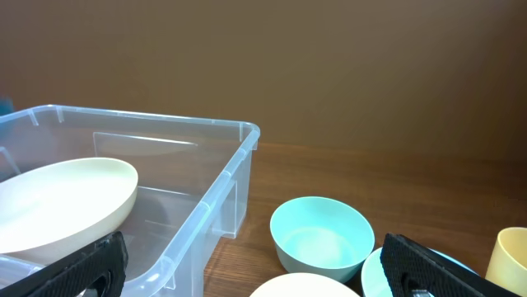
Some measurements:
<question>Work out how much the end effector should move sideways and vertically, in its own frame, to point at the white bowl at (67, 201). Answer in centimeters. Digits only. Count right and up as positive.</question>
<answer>[-28.2, -15.9]</answer>
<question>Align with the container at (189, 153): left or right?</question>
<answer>left</answer>
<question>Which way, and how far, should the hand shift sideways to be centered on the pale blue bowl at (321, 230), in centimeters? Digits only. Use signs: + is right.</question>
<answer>8.1</answer>
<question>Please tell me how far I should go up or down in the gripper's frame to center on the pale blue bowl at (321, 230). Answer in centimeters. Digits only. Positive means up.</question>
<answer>-18.2</answer>
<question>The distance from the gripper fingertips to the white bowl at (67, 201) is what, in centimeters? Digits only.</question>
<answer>40.4</answer>
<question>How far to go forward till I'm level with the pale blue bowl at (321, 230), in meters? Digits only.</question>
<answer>0.213</answer>
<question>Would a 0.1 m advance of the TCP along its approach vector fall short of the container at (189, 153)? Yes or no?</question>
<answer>Yes</answer>
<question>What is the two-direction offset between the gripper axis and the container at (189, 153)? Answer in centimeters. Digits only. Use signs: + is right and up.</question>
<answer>[-11.1, -10.5]</answer>
